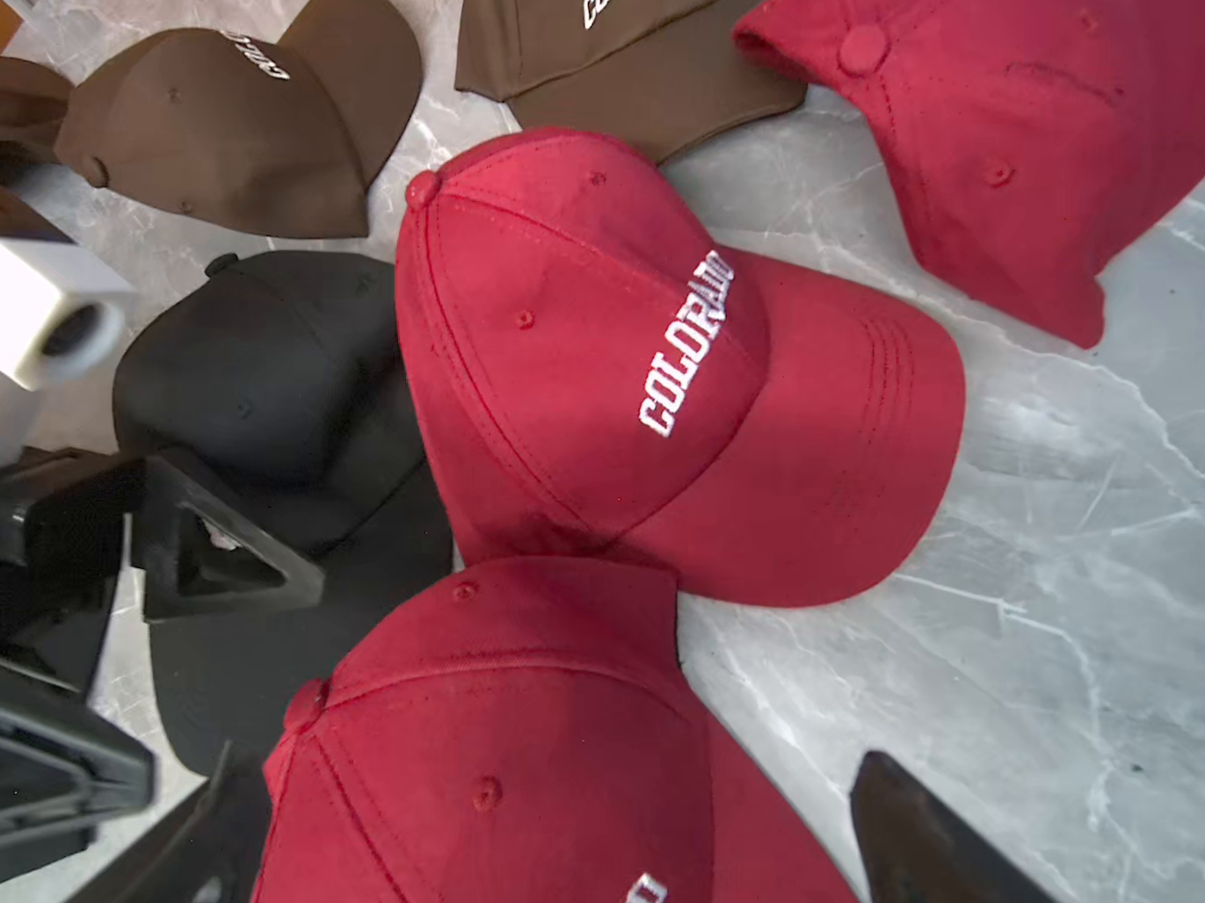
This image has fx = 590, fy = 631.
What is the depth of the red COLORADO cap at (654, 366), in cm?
23.4
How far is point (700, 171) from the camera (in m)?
0.338
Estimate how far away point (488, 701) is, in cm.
17.4
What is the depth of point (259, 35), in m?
0.497
